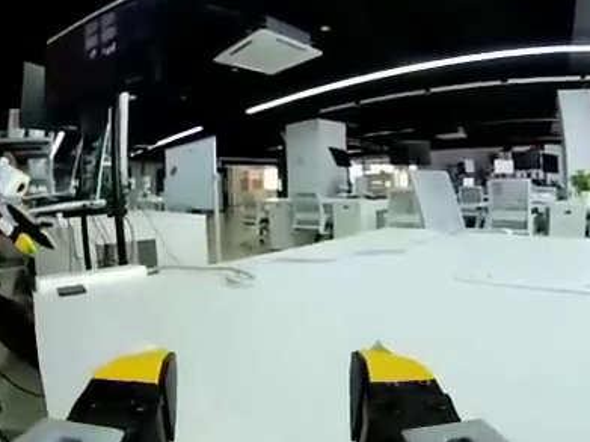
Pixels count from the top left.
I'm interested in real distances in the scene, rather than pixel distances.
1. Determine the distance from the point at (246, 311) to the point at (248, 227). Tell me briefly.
~4.64 m
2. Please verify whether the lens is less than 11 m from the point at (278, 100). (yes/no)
yes
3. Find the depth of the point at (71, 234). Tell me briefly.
Looks like 1.50 m.
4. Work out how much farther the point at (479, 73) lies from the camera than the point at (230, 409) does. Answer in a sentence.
The gap is 3.77 m.
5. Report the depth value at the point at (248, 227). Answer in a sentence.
It's about 5.00 m away.
